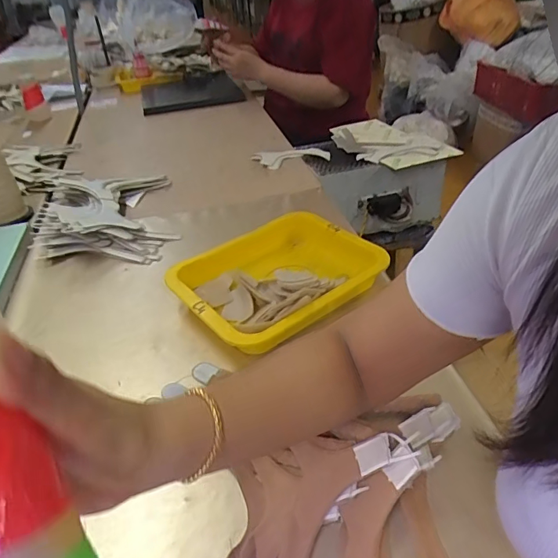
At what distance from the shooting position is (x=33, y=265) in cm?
68.6

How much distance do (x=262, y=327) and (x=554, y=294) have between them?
0.326 m

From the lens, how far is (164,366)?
0.527m

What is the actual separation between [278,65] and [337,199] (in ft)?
1.960

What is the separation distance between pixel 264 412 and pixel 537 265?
0.643 ft

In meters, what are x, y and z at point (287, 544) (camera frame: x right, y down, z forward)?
(0.007, 0.204, 0.350)

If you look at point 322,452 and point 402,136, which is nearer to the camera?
point 322,452

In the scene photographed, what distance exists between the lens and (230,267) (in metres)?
0.642

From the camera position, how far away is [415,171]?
0.982 m

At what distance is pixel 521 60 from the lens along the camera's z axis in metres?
2.179

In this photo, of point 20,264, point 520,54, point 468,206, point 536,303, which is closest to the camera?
point 536,303

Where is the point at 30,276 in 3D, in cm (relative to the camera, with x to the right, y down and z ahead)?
(-36.6, -0.3, 67.0)

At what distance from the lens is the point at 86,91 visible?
1.514 meters

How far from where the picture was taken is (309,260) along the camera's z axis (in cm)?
70.1

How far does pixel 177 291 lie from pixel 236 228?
27.9 centimetres

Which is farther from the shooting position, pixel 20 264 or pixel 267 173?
pixel 267 173

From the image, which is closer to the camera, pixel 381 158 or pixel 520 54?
pixel 381 158

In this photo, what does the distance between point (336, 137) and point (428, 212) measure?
281 millimetres

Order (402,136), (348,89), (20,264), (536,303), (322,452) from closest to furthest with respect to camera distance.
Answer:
1. (536,303)
2. (322,452)
3. (20,264)
4. (402,136)
5. (348,89)

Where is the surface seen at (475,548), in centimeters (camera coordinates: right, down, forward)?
(15.0, 20.5, 34.7)

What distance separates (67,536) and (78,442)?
3.5cm

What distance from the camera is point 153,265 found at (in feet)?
2.264

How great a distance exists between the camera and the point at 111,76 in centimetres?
155.0
